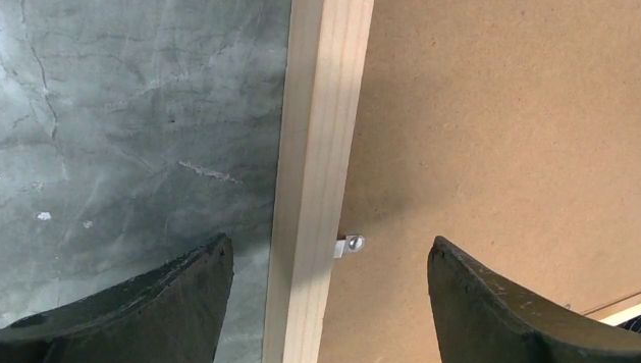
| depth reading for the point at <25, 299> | 132 mm |
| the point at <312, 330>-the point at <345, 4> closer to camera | The point at <345, 4> |
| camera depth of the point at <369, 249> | 176 mm |
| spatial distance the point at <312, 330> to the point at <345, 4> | 116 mm |
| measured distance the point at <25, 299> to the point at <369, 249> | 115 mm |
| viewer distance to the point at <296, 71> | 131 mm |
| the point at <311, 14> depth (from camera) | 120 mm |
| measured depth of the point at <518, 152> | 189 mm |
